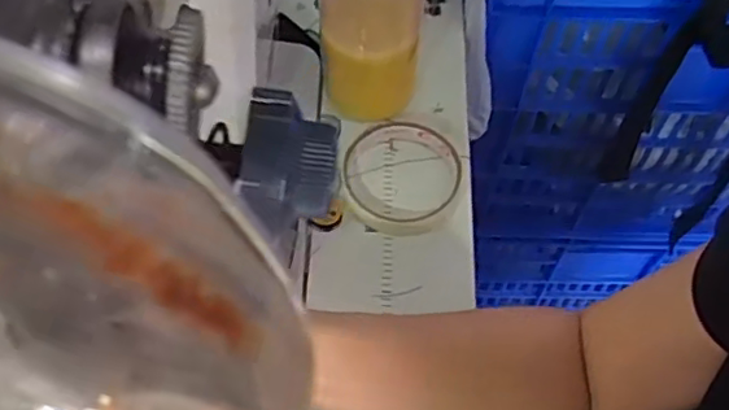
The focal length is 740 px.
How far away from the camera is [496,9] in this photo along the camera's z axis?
0.58m

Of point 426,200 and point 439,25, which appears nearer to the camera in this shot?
point 426,200

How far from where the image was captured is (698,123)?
726mm

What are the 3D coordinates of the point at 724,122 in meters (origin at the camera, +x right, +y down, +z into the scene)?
(0.350, -0.080, 0.718)

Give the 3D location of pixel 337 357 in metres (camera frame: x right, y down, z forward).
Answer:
(-0.012, 0.070, 0.340)

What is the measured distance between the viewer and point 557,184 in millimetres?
810

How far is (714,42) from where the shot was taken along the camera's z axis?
0.58 metres

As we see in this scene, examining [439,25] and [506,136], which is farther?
[506,136]

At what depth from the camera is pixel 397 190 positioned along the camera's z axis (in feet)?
1.72

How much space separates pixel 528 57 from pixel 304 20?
198 mm

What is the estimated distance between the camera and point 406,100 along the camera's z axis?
1.825 ft

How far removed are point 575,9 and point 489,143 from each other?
0.20m

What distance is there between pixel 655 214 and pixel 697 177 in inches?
3.98

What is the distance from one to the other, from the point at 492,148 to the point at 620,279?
383mm

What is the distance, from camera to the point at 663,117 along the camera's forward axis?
2.326 ft

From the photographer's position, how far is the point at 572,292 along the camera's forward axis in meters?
1.06

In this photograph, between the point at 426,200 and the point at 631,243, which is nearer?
the point at 426,200

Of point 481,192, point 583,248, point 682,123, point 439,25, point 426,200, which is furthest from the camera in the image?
point 583,248

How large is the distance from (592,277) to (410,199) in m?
0.59

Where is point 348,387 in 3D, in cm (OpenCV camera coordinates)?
(-0.8, 8.5, 34.4)

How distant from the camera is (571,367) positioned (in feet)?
1.30

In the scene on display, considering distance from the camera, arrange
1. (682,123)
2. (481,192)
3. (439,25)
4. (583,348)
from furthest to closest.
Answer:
(481,192)
(682,123)
(439,25)
(583,348)

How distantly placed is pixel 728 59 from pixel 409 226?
0.29m
